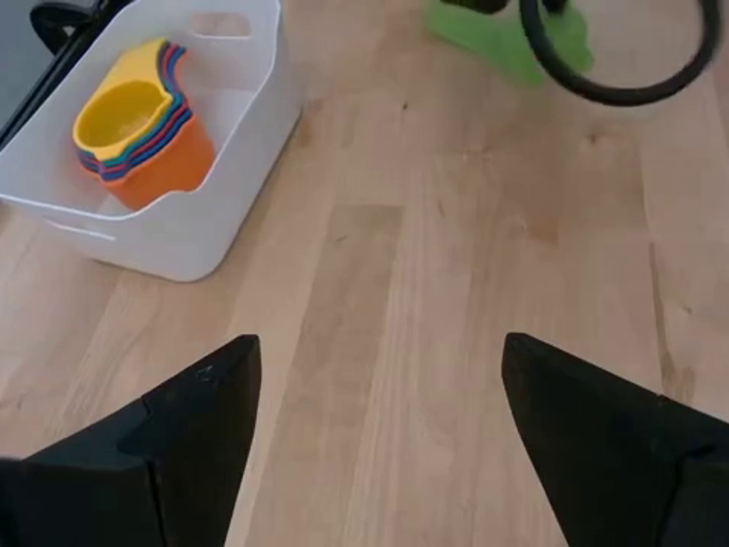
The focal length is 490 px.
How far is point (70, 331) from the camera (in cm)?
32.4
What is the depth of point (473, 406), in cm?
24.5
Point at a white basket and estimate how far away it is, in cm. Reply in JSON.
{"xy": [169, 240], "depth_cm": 28.6}
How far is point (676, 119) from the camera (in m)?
0.307
